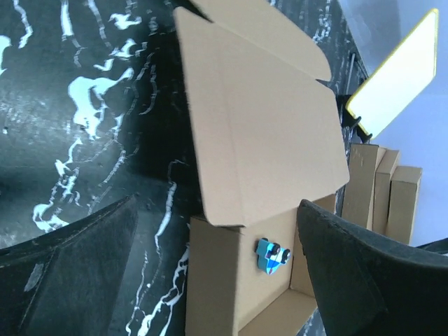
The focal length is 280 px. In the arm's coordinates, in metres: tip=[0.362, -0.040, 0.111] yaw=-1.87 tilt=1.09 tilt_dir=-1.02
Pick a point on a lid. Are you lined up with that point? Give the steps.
Lid: at (266, 119)
Going straight down, the gripper lands at: (122, 184)
Offset right in the picture ≈ 0.141 m
Offset up in the picture ≈ 0.051 m
Picture right, in the arm's axes = (cos(yaw), sin(yaw)) = (cos(-1.87), sin(-1.87)) = (-0.295, -0.956)
Picture up, in the arm's axes = (-sin(yaw), cos(yaw)) = (0.956, -0.295)
Move = offset right × picture right + offset up × picture up = 0.141 × (-0.295, -0.956) + 0.051 × (0.956, -0.295) = (0.007, -0.150) m
Target = tip + move = (0.362, -0.040) + (0.007, -0.150) = (0.369, -0.190) m
Distance to move = √(0.007² + (-0.150)²) = 0.150 m
Lined up (within 0.02 m)? 0.150 ≥ 0.02, so no
